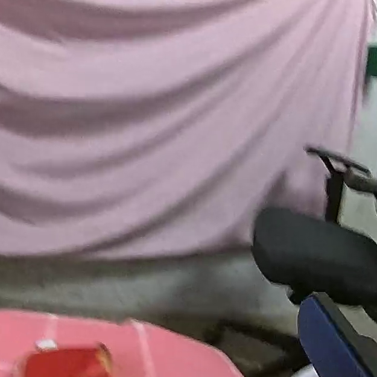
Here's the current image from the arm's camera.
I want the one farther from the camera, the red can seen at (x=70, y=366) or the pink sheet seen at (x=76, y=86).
The pink sheet.

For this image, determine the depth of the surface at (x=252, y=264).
134.1 cm.

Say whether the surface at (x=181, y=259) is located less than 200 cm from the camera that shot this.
Yes.

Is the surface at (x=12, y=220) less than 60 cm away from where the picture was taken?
No.

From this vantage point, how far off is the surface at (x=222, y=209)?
119.0 cm.

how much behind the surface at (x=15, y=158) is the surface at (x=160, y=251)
21.7 cm.

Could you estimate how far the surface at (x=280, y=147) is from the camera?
119.0 cm.

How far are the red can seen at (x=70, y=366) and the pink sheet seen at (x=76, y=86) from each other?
82.7 cm.

